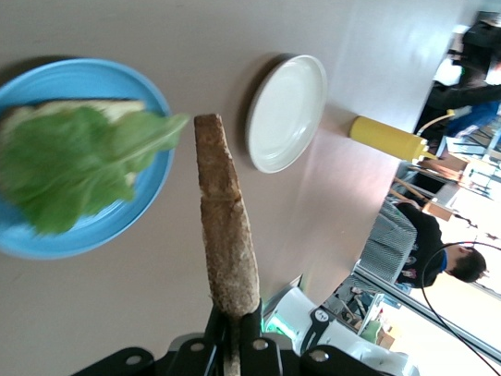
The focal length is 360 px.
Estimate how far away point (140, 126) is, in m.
0.36
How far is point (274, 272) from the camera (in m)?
0.91
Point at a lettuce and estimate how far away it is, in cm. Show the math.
Pixel: (66, 163)
Edge pixels: (4, 195), (169, 116)
Size in pixels = √((169 - 4)² + (195 - 116)²) = 183 px
True size ≈ 17.1 cm
Depth = focal length · true size / size in pixels = 360 · 17.1 / 183 = 33.6 cm
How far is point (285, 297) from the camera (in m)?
1.02
